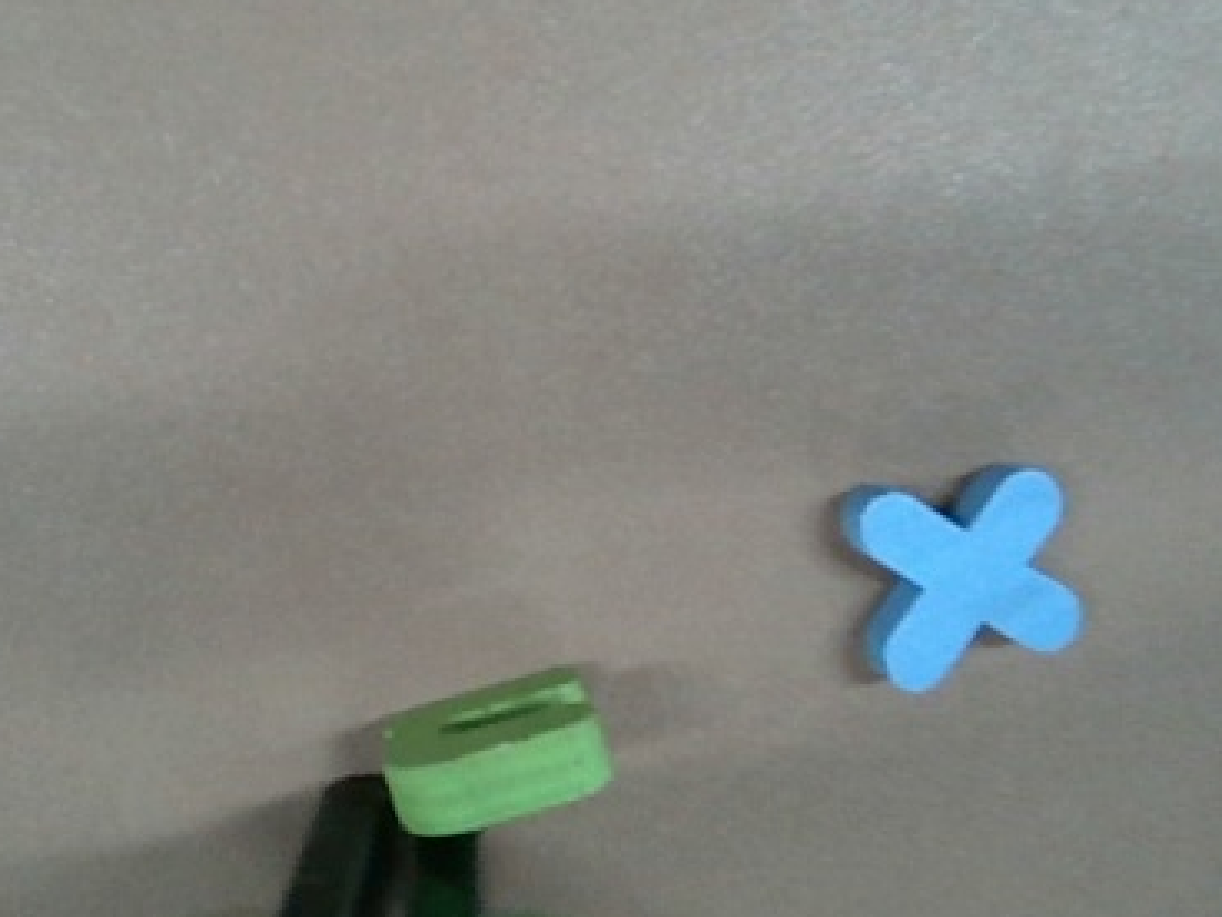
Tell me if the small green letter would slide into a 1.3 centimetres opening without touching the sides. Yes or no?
No.
